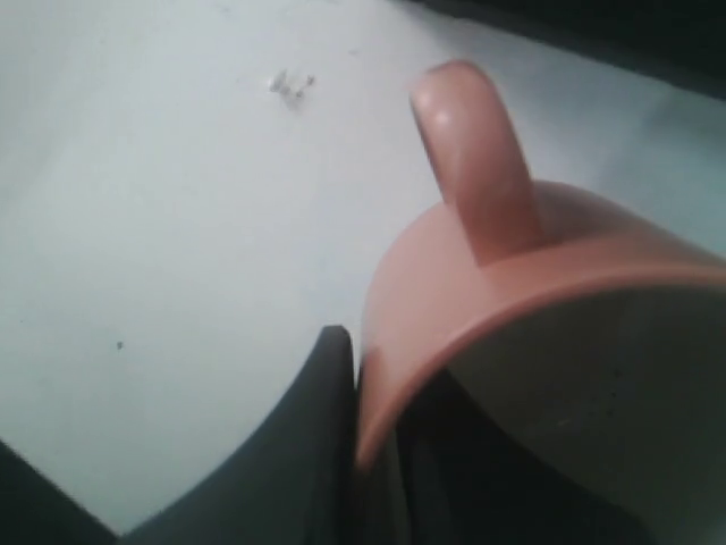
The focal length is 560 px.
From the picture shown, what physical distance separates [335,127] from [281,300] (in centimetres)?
8.4

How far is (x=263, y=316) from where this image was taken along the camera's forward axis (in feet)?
0.86

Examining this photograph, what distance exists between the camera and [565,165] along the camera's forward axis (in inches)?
9.85

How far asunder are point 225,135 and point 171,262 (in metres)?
0.07

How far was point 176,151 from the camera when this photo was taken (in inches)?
10.32

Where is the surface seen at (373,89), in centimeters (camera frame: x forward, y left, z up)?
(25.5, -0.6, 7.5)

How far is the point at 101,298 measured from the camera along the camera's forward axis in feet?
0.88

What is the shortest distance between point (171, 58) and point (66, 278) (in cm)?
11.5

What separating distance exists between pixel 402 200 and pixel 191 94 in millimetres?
109

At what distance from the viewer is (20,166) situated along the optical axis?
26.8 cm

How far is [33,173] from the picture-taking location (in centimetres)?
26.7

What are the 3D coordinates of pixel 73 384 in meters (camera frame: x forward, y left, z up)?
(0.270, 0.138, -0.063)

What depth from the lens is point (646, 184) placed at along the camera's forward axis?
0.815ft

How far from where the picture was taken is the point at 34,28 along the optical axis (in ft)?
0.87

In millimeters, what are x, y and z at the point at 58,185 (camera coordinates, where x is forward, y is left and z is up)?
(267, 143, 32)

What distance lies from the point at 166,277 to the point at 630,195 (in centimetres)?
21.5

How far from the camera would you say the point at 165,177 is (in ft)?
0.86

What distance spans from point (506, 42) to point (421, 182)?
7.1cm
